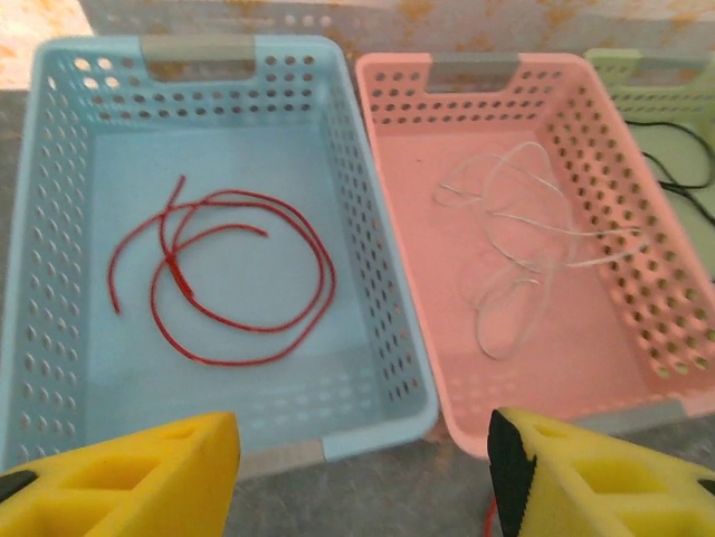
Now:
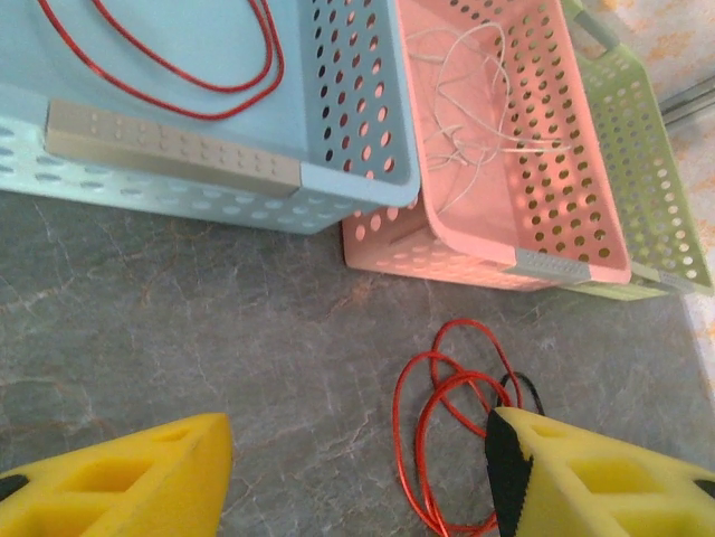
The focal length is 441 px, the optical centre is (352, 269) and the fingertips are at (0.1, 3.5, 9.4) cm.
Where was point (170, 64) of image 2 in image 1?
[245, 324]
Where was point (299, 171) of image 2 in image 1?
[322, 446]
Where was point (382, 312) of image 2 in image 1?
[468, 474]
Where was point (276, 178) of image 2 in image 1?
[303, 461]
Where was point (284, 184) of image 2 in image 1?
[311, 462]
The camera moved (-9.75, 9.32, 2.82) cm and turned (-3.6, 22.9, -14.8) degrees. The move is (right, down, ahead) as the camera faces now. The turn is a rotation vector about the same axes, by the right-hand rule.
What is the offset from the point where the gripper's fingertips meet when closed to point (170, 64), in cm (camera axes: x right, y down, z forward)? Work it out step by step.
Same point in image 1: (245, 324)
Lens distortion: small
Corrected for the turn = (245, 324) rotated by (3.6, -22.9, 14.8) degrees = (18, 243)
Shift in y = 243 - 64 = 179 px
Pixels from centre = 243 - 269 = -26 px
Depth = (focal length * move down - pixels from centre * move ahead) / shift = (441 * 9.32 - (-26) * 2.82) / 179 = (4110.12 - (-73.32)) / 179 = 4183.44 / 179 = 23.4 cm
Right of the camera ≈ -9.8 cm
Down from the camera ≈ -11.0 cm
From the fingertips = (right, down, depth) - fingertips = (-9.8, -11.0, 23.4) - (0.1, 3.5, 9.4) = (-9.9, -14.5, 14.0) cm
Between the fingers? no
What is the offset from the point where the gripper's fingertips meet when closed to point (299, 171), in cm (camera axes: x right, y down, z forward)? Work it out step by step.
Same point in image 1: (322, 446)
Lens distortion: small
Corrected for the turn = (322, 446) rotated by (3.6, -22.9, 14.8) degrees = (86, 397)
Shift in y = 397 - 171 = 226 px
Pixels from centre = 397 - 269 = 128 px
Depth = (focal length * move down - pixels from centre * move ahead) / shift = (441 * 9.32 - 128 * 2.82) / 226 = (4110.12 - 360.96) / 226 = 3749.16 / 226 = 16.6 cm
Right of the camera = (x - centre x) * depth / focal length = (299 - 352) * 16.6 / 441 = -2.0 cm
Down from the camera = (y - centre y) * depth / focal length = (171 - 269) * 16.6 / 441 = -3.7 cm
From the fingertips = (right, down, depth) - fingertips = (-2.0, -3.7, 16.6) - (0.1, 3.5, 9.4) = (-2.1, -7.2, 7.2) cm
Between the fingers? no
